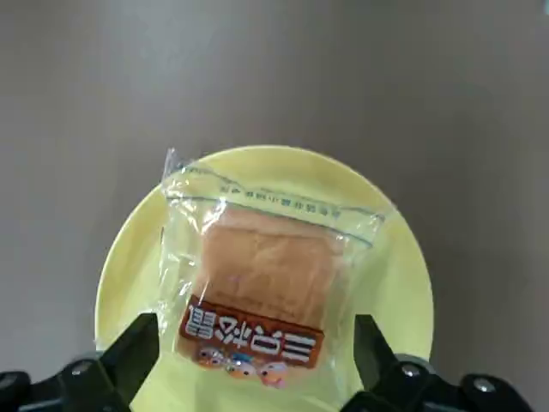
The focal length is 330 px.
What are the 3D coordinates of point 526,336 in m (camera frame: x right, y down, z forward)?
(0.159, 0.079, 0.209)

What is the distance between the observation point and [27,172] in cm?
20.5

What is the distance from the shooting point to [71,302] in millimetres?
195

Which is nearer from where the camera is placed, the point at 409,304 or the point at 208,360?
the point at 208,360

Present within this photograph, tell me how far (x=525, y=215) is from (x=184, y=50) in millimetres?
256

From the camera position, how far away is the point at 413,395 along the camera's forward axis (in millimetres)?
84

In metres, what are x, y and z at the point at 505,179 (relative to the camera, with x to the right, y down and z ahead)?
(0.156, -0.021, 0.225)

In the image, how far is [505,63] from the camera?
23.8cm

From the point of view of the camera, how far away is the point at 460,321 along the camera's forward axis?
0.208 m

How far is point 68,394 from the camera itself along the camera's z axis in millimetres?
83

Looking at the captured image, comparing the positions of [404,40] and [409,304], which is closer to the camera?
[409,304]

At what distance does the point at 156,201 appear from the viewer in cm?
19.1

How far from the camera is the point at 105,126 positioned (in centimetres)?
21.2

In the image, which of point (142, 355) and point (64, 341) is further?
point (64, 341)

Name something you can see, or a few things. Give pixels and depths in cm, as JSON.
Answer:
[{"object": "yellow plate", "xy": [395, 257], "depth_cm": 20.0}]

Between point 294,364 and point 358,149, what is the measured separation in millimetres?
138

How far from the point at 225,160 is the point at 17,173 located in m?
0.130

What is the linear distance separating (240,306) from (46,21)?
0.228 meters
